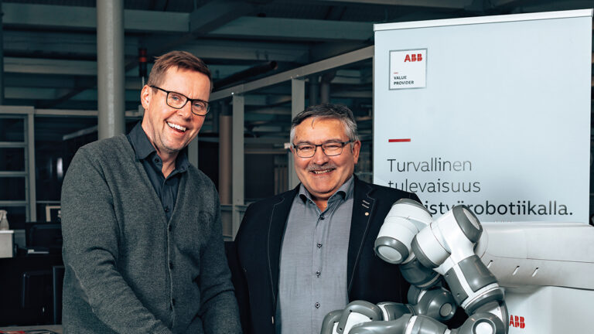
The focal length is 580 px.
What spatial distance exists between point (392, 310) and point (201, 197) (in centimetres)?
64

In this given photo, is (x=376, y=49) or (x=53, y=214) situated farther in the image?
(x=53, y=214)

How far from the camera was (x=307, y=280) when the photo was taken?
6.11 feet

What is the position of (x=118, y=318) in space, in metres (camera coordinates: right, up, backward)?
(-0.42, -0.36, -1.37)

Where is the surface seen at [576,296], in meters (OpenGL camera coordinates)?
(0.75, -0.35, -1.55)

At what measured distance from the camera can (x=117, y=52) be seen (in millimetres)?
4297

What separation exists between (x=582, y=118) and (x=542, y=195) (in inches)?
12.9

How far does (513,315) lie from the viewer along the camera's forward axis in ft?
5.43

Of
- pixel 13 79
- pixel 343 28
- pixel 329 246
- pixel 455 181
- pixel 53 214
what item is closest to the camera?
pixel 329 246

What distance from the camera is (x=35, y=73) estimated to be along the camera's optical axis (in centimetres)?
1006

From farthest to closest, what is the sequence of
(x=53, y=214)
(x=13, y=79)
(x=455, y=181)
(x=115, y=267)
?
(x=13, y=79), (x=53, y=214), (x=455, y=181), (x=115, y=267)

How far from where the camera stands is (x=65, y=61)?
10180mm

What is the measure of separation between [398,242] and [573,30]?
4.41 ft

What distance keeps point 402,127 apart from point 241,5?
4.43m

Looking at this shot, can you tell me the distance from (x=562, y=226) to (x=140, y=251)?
3.65 feet

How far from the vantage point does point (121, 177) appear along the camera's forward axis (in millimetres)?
1516

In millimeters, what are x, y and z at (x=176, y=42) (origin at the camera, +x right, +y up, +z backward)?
(-1668, 1722, -8039)

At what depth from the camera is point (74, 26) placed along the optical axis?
23.6 feet

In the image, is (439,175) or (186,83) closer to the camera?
(186,83)

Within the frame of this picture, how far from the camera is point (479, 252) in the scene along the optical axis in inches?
55.0

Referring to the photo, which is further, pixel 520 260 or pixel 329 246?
pixel 329 246

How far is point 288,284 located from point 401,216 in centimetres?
58

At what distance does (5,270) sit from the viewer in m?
4.01
